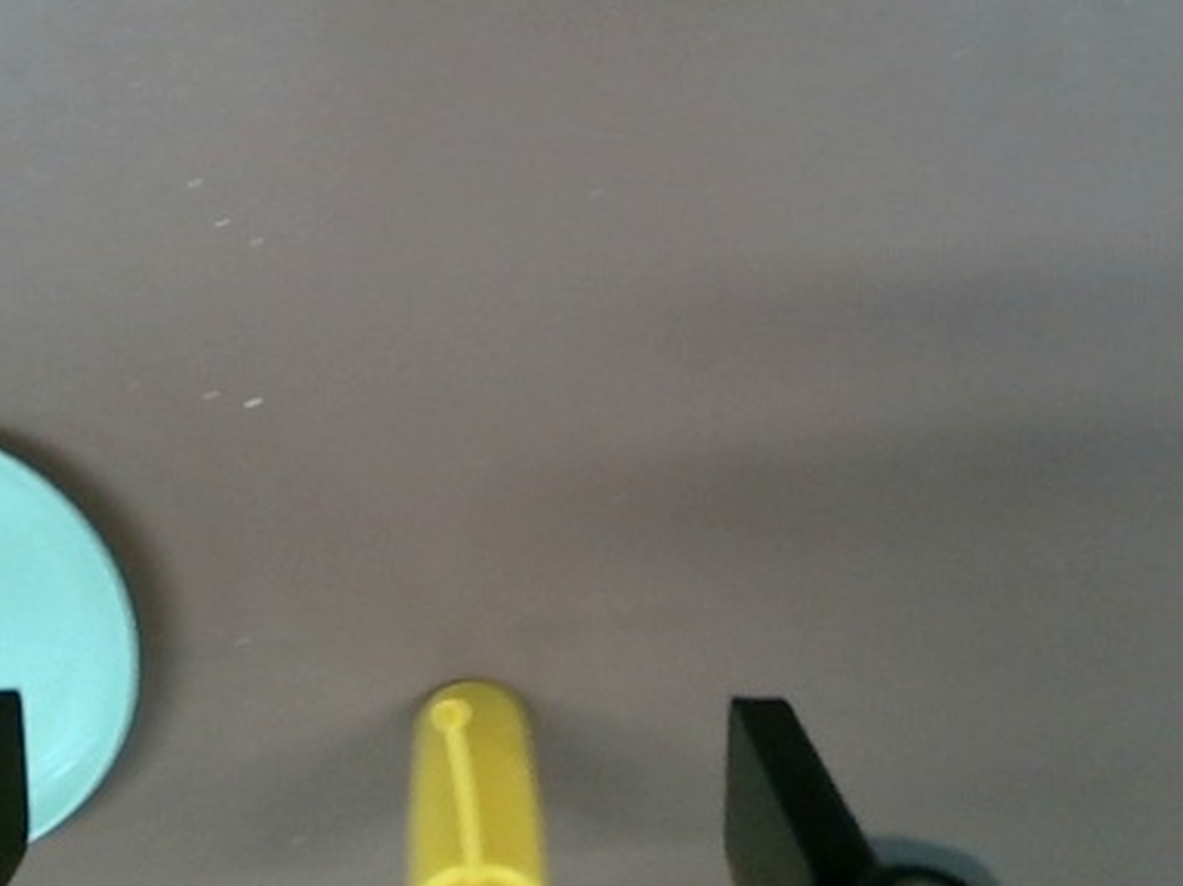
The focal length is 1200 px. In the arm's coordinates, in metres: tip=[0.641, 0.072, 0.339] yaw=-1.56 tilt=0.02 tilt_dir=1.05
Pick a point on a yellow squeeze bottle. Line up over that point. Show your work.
Yellow squeeze bottle: at (480, 856)
Going straight down, the gripper lands at: (446, 344)
Gap right in the picture ≈ 0.012 m
Gap up in the picture ≈ -0.151 m
Picture right, in the arm's axes = (cos(yaw), sin(yaw)) = (cos(-1.56), sin(-1.56)) = (0.011, -1.000)
Picture up, in the arm's axes = (-sin(yaw), cos(yaw)) = (1.000, 0.011)
Move = gap right × picture right + gap up × picture up = 0.012 × (0.011, -1.000) + (-0.151) × (1.000, 0.011) = (-0.151, -0.014) m
New position = tip + move = (0.641, 0.072) + (-0.151, -0.014) = (0.490, 0.058) m
Distance to move = √((-0.151)² + (-0.014)²) = 0.152 m
Lined up before moving (within 0.02 m)? 0.152 ≥ 0.02, so no
